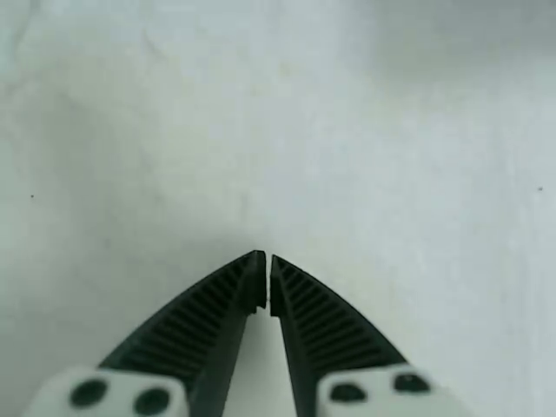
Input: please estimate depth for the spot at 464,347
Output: 13.2 cm
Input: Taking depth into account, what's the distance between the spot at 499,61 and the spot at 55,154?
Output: 16.7 cm
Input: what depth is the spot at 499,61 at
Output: 14.1 cm
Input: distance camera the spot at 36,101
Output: 15.1 cm
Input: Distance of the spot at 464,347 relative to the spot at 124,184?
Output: 13.2 cm
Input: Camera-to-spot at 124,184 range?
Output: 14.6 cm
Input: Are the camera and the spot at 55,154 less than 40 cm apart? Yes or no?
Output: yes
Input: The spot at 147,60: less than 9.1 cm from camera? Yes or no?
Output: no
